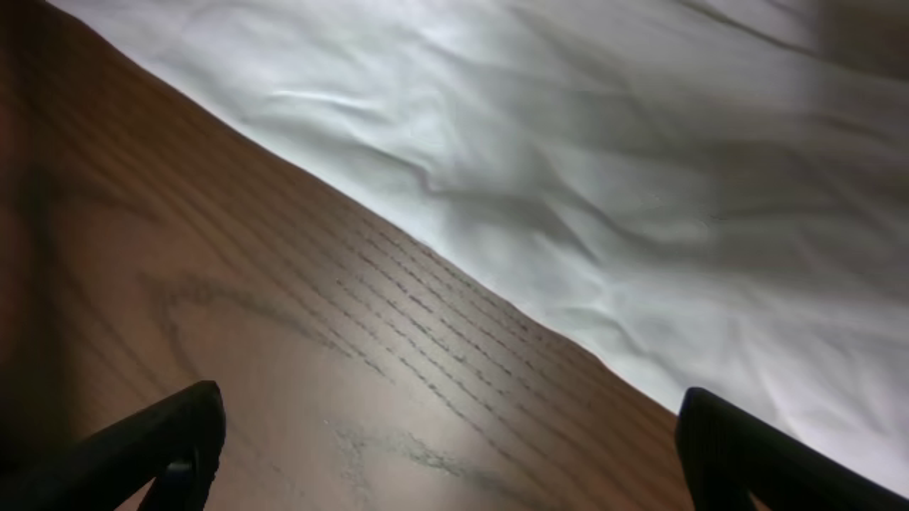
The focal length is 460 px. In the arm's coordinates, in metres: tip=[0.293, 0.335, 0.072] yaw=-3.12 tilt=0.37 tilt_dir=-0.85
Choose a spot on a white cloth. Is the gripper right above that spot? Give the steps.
White cloth: at (635, 151)
Spot straight below the gripper: (503, 316)
Gap right in the picture ≈ 0.042 m
Gap up in the picture ≈ 0.060 m
Picture right, in the arm's axes = (cos(yaw), sin(yaw)) = (cos(-3.12), sin(-3.12)) = (-1.000, -0.022)
Picture up, in the arm's axes = (-sin(yaw), cos(yaw)) = (0.022, -1.000)
Move = gap right · picture right + gap up · picture up = 0.042 · (-1.000, -0.022) + 0.060 · (0.022, -1.000) = (-0.041, -0.061) m
New position = tip + move = (0.293, 0.335) + (-0.041, -0.061) = (0.252, 0.274) m
Distance to move = √((-0.041)² + (-0.061)²) = 0.073 m
Lined up (within 0.02 m)? 0.073 ≥ 0.02, so no
